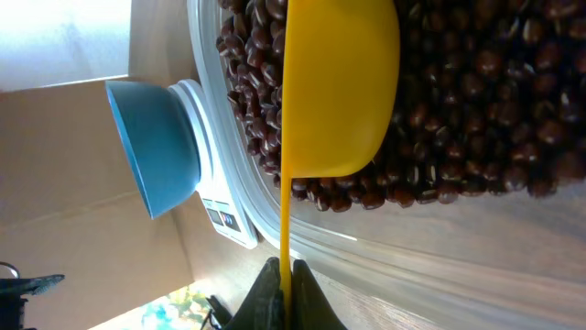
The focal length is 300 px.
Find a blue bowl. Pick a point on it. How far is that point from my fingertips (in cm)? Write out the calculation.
Where the fingertips would meet: at (289, 273), depth: about 9.5 cm
Blue bowl: at (151, 119), depth: about 30.3 cm
Ahead = object depth - fingertip depth = 30.3 - 9.5 = 20.8 cm
Right of the fingertips: about -14.2 cm
Down from the fingertips: about -8.1 cm
Straight-line distance = sqrt(ahead^2 + right^2 + down^2) = sqrt(20.8^2 + (-14.2)^2 + (-8.1)^2) = 26.5 cm
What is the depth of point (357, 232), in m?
0.193
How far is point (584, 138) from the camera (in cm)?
6.0
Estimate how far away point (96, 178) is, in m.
1.022
